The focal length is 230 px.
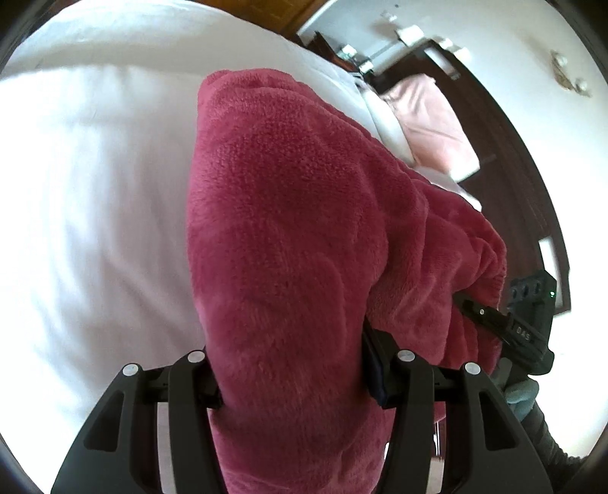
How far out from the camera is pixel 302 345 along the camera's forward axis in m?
0.08

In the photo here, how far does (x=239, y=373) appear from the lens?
7.3 centimetres

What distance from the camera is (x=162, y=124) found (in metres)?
0.21

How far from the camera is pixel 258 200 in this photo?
8.7 centimetres

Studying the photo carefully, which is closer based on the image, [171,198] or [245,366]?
[245,366]

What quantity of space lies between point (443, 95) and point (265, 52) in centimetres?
98.3

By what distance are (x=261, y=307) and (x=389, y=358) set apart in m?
0.06

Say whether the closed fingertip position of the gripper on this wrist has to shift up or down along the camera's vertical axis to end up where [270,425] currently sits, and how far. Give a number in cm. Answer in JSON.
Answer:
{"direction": "down", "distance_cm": 3.1}

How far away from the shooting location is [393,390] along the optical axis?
71 mm

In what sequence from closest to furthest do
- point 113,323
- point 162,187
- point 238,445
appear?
point 238,445
point 113,323
point 162,187

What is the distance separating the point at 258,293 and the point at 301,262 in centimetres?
1.9

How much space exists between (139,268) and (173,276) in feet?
0.12

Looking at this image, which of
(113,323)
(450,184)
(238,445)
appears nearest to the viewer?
(238,445)

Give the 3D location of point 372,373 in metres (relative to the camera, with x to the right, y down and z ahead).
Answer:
(0.028, 0.050, 0.085)

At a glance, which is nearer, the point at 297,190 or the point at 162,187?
the point at 297,190

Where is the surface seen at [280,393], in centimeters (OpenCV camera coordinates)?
(-0.8, 5.1, 7.3)

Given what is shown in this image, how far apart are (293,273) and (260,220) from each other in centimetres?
2.3

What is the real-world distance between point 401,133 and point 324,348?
1305mm

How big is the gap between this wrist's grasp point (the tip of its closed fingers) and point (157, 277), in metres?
0.15

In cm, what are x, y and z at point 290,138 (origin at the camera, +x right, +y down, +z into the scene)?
(-0.5, -4.8, 9.2)

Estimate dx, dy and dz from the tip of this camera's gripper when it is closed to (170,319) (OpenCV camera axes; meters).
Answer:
(-0.126, 0.030, 0.063)

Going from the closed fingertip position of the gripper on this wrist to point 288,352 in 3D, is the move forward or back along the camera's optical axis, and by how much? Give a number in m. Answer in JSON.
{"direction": "back", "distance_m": 0.053}

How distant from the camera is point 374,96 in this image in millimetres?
1100

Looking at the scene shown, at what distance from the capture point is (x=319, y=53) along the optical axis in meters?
1.27

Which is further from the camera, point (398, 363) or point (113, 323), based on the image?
point (113, 323)

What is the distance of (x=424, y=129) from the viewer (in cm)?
100.3

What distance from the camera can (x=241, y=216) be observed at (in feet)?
0.28
